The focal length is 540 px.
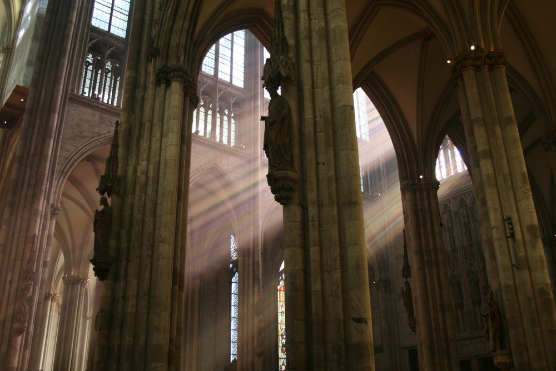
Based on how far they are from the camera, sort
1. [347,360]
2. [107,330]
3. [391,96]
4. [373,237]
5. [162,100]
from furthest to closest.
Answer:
[373,237]
[391,96]
[162,100]
[107,330]
[347,360]

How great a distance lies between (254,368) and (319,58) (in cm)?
1615

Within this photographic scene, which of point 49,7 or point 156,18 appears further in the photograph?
point 49,7

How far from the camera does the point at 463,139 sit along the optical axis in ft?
69.6

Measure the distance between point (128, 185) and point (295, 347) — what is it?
6466 millimetres

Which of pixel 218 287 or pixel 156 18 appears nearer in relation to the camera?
pixel 156 18

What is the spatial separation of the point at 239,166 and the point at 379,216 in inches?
337

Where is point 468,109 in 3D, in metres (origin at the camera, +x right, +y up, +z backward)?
(4.55, 1.82, -12.91)

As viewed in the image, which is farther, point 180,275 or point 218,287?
point 218,287

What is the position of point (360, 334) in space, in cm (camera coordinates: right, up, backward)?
(106, -191, -693)

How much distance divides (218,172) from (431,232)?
10845 millimetres

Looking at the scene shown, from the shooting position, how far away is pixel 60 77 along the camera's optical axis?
19031 mm

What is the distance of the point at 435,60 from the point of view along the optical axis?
1875 centimetres

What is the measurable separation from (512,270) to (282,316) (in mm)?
19237

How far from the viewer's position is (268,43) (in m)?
16.8

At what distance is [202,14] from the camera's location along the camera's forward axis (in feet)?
48.7

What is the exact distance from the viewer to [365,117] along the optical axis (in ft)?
106

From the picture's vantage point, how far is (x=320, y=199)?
7.92 meters

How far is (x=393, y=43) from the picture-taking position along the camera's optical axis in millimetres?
18000

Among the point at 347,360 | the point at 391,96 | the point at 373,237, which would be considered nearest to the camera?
the point at 347,360

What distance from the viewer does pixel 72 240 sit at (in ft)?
92.2

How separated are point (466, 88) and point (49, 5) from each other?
50.7 feet

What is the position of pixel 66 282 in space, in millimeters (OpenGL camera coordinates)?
(-10151, -4655, -26000)
